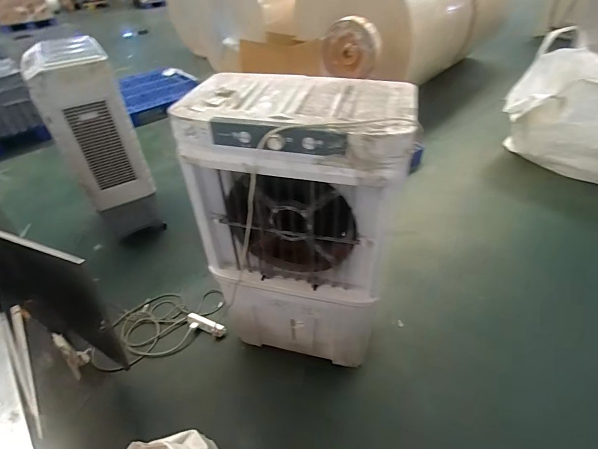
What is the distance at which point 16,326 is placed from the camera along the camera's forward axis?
0.946 m

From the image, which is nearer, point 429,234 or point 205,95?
point 205,95

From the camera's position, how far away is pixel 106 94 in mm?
1819

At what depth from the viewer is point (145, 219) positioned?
230.2 centimetres

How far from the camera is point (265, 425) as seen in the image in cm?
166.5

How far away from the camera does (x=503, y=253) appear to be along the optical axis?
171.7 centimetres

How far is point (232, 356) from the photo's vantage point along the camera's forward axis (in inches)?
68.85

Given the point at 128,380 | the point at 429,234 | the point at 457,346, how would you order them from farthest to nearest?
the point at 429,234
the point at 457,346
the point at 128,380

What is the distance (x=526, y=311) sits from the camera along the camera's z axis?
161.9 cm

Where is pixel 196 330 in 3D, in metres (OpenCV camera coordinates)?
(-0.539, 0.557, 1.784)

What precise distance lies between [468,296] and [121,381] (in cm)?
178.5

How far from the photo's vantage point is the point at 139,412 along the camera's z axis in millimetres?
1588

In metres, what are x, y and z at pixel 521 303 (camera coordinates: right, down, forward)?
(1.070, 0.379, 1.633)

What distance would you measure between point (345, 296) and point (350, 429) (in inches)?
35.31

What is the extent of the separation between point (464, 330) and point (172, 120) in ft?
5.614

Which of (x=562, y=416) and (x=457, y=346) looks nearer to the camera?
(x=562, y=416)

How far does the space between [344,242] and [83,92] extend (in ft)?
5.156

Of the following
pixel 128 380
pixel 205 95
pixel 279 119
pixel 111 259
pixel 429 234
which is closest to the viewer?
pixel 279 119

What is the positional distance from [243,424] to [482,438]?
1.117 metres

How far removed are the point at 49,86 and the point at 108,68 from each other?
29.9cm

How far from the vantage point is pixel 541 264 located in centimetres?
159.7

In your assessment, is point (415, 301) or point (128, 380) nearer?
point (128, 380)

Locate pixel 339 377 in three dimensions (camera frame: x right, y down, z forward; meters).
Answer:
(0.209, 0.787, 1.752)
